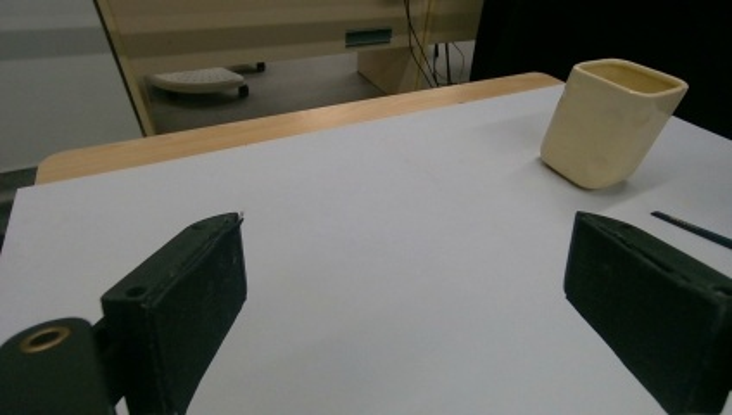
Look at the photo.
Would shoving the cup rightward bring it closer to the middle of the picture? no
Is the left half of the image free of the cup? yes
